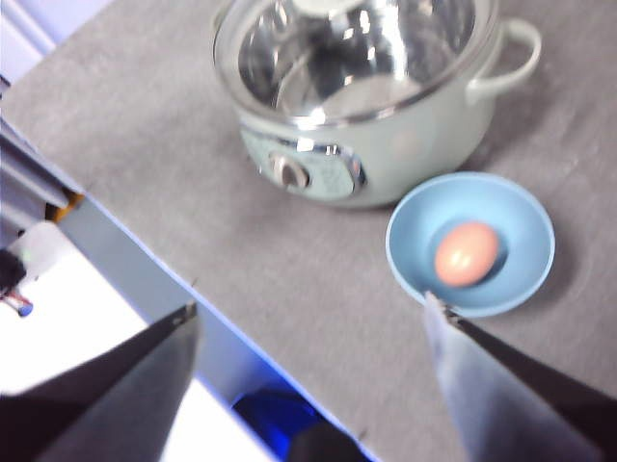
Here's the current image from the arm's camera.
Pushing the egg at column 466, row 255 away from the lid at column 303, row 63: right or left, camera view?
right
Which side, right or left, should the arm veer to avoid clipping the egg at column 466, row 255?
left
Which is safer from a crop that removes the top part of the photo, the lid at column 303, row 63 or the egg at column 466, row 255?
the egg
